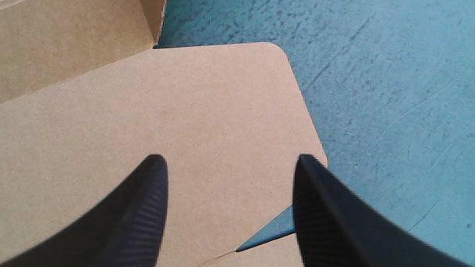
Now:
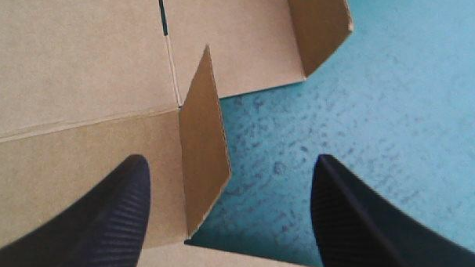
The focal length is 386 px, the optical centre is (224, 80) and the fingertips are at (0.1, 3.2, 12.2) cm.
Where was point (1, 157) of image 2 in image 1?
out of view
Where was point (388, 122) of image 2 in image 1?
out of view
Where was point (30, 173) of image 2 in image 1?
[10, 34]
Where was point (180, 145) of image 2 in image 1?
out of view
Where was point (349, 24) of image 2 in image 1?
out of view
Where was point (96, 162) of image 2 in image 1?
[65, 14]
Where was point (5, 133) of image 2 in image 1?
out of view
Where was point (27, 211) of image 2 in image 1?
[16, 59]
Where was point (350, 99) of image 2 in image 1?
out of view
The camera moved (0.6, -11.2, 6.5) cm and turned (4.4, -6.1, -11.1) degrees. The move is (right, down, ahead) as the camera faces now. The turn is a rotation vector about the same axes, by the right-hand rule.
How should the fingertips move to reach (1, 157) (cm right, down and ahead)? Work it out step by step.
Match in image 1: out of view, so can't triangulate
Depth ≈ 29.7 cm
Right of the camera ≈ -16.9 cm
Down from the camera ≈ 5.9 cm
From the fingertips = (right, down, depth) - fingertips = (-16.9, 5.9, 29.7) - (0.1, 3.2, 12.2) = (-17.0, 2.7, 17.5) cm
Would closing now pinch that exact spot? no
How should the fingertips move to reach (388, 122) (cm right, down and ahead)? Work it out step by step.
Match in image 1: out of view, so can't triangulate
Depth ≈ 29.0 cm
Right of the camera = (x - centre x) · depth / focal length = (388 - 224) · 29.0 / 386 = 12.3 cm
Down from the camera = (y - centre y) · depth / focal length = (122 - 80) · 29.0 / 386 = 3.2 cm
From the fingertips = (right, down, depth) - fingertips = (12.3, 3.2, 29.0) - (0.1, 3.2, 12.2) = (12.2, 0.0, 16.8) cm
Would closing now pinch that exact spot? no
